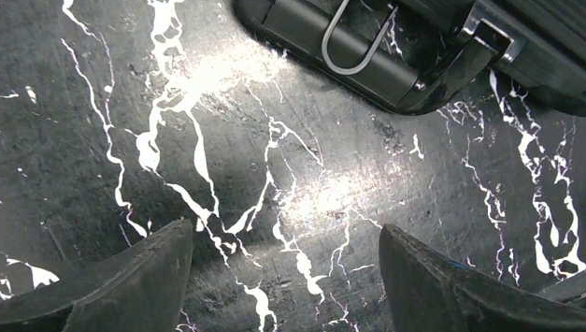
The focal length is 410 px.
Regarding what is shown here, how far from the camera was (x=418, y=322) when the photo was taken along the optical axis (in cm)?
10.5

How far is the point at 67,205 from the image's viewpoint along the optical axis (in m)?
0.211

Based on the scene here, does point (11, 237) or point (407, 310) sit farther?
point (11, 237)

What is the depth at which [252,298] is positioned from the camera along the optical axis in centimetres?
23.7

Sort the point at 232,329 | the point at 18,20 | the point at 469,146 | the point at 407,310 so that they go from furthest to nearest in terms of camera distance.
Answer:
the point at 469,146 → the point at 232,329 → the point at 18,20 → the point at 407,310

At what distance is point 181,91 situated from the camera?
0.726 feet

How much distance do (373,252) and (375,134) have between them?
2.90 inches

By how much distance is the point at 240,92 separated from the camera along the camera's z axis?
0.750 feet

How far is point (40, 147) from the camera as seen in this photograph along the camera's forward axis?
0.679ft

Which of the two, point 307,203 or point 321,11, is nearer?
point 321,11

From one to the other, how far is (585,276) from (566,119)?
0.118 m

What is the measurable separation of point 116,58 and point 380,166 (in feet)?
0.532

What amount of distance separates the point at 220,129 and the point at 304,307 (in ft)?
0.388

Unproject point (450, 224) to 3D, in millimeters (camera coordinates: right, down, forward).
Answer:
(103, 39, 264)

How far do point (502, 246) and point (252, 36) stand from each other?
8.44 inches

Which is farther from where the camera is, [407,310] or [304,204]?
[304,204]

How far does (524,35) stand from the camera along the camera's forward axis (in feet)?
0.675

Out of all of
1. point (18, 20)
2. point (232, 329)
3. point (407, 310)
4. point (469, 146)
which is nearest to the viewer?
point (407, 310)

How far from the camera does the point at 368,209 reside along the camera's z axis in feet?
0.821

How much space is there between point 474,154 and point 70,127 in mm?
242

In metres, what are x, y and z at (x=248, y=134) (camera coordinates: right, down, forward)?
(-0.025, -0.018, 0.231)

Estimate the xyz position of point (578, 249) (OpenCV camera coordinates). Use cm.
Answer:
(20.8, 6.1, 28.9)

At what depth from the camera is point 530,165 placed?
275 millimetres
